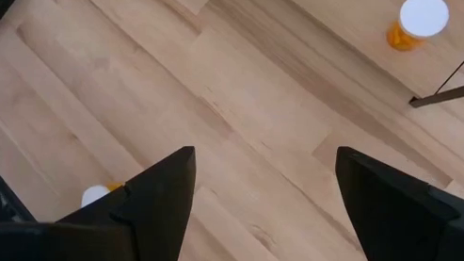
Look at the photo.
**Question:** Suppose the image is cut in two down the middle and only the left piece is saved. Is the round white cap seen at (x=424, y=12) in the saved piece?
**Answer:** No

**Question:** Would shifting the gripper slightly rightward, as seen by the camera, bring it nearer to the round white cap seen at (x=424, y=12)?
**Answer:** Yes

